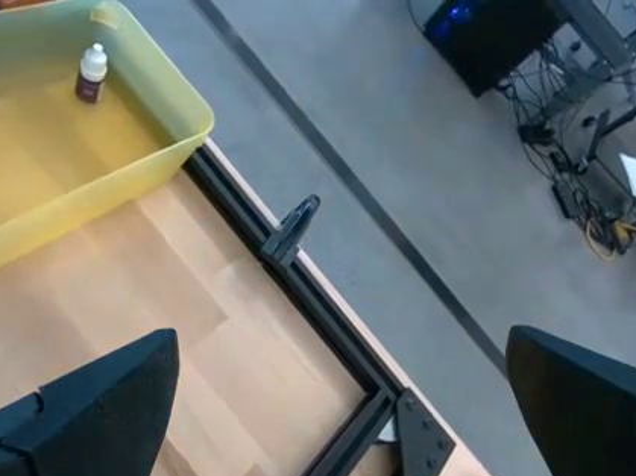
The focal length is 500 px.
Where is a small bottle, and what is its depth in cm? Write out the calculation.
Position in the image: (93, 67)
Edges: (86, 100), (98, 44)
Size in pixels = √((98 − 86)² + (100 − 44)²) = 57 px
Real size ≈ 4.3 cm
Depth = focal length × real size / size in pixels = 500 × 4.3 / 57 = 37.7 cm
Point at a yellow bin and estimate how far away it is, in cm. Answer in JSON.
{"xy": [5, 161], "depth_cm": 32.5}
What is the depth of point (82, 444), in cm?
6.9
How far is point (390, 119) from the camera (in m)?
2.005
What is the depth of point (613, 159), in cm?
269.4
